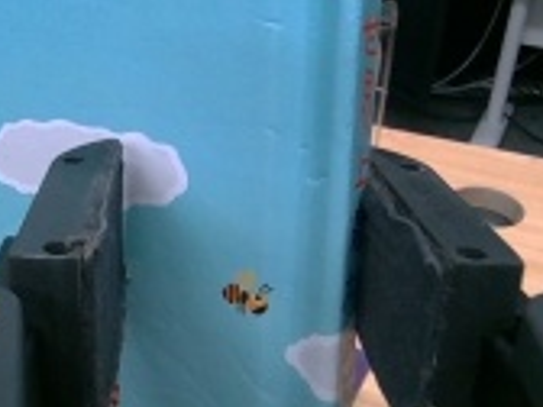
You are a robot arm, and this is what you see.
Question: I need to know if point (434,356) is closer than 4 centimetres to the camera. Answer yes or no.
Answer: No

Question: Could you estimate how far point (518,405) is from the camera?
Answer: About 7.5 centimetres.

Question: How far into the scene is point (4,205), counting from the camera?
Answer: Around 10.3 centimetres.

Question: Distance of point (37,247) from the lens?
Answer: About 6.8 centimetres.

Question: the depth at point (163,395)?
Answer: Its depth is about 9.6 centimetres.

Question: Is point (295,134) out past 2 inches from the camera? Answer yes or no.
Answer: Yes

